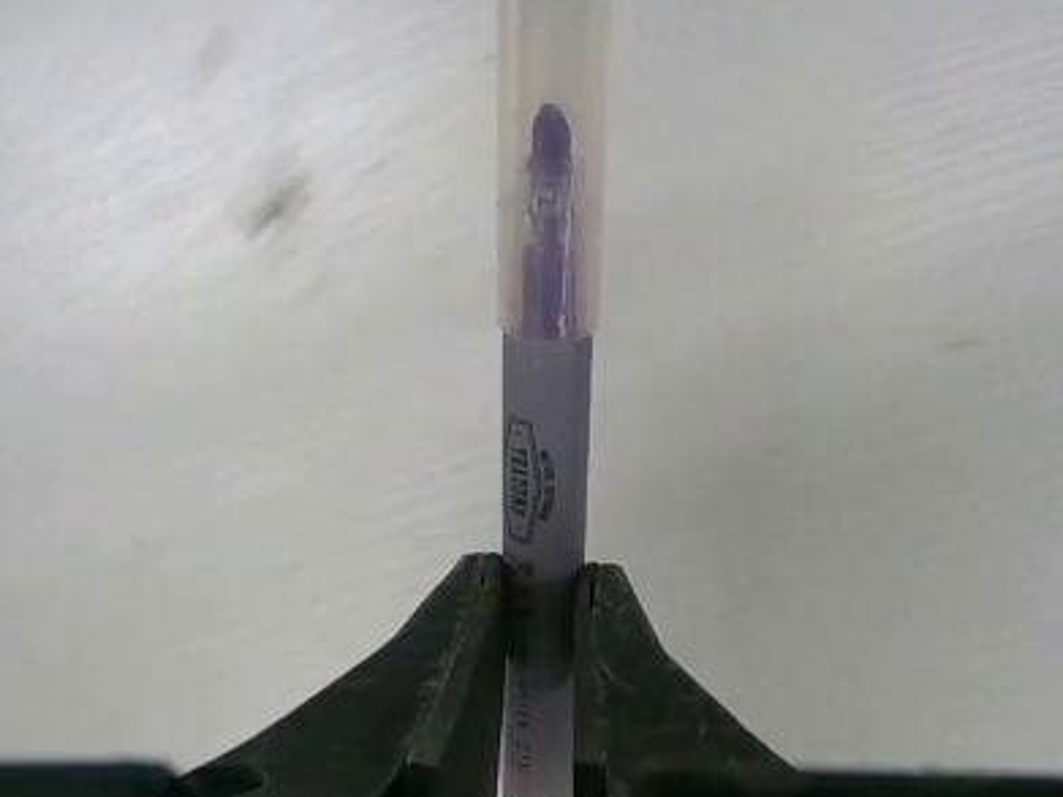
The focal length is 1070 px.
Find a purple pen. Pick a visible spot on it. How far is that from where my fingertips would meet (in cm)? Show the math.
Where the fingertips would meet: pixel (536, 583), depth ≈ 14.9 cm
Purple pen: pixel (553, 25), depth ≈ 24.3 cm
Forward = object depth − fingertip depth = 24.3 − 14.9 = 9.4 cm
Right of the fingertips ≈ 0.0 cm
Down from the fingertips ≈ -11.7 cm
Distance = √(forward² + right² + down²) = √(9.4² + 0.0² + (-11.7)²) = 15.0 cm
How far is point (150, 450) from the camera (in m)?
0.253
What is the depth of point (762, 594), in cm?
26.7
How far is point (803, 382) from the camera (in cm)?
26.0
